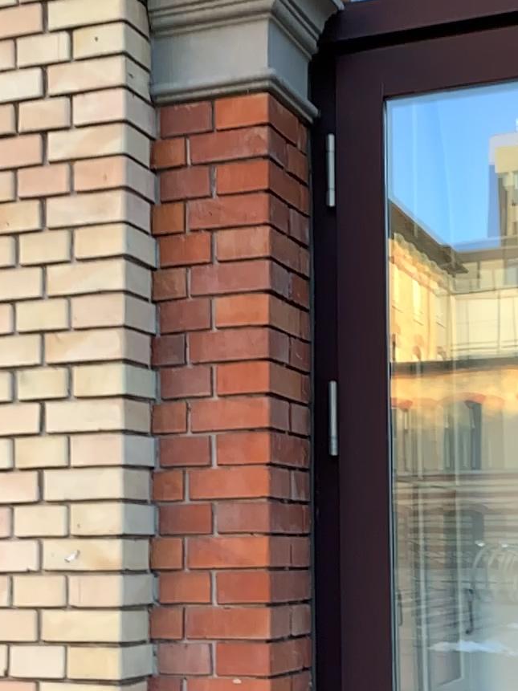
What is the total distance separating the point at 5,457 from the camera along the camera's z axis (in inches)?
103

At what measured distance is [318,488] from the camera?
264 centimetres

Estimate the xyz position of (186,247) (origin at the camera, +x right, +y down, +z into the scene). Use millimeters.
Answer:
(-150, -202, 2650)

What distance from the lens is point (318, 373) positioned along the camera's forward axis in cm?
268

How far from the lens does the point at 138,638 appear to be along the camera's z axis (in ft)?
8.08

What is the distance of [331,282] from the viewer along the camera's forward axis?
2.72 m

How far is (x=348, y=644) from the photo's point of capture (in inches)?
103

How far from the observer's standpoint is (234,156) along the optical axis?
2704 millimetres

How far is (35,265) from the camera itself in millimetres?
2639

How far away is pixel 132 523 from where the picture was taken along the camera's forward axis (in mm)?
2488

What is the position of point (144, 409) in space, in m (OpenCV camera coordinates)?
(-0.23, 0.13, 2.53)
